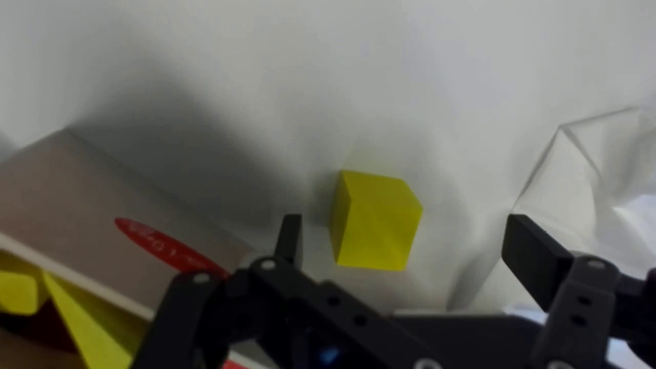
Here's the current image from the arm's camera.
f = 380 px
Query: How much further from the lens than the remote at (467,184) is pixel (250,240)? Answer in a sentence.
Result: I don't see the remote anywhere in the frame.
Query: What is the depth value of pixel (188,351)? Tell me briefly.
Result: 3.2 inches or so.
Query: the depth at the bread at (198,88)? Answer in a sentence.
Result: I don't see any bread in this image.
Query: Is the distance from the camera to pixel (237,248) greater than the distance to the cube at (378,223)? (yes/no)
Result: Yes
